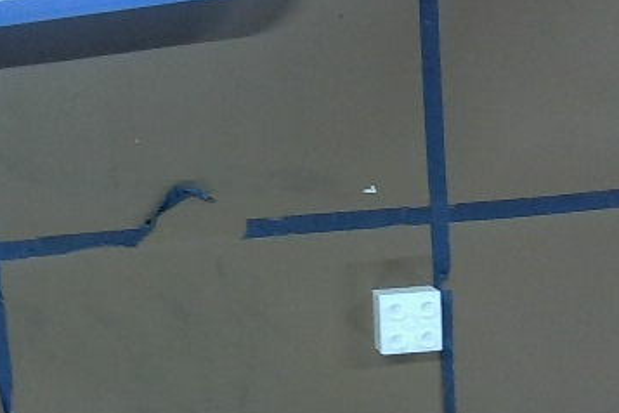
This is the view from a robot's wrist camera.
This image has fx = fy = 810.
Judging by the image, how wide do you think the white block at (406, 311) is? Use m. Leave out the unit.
0.034
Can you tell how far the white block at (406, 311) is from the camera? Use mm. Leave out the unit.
416
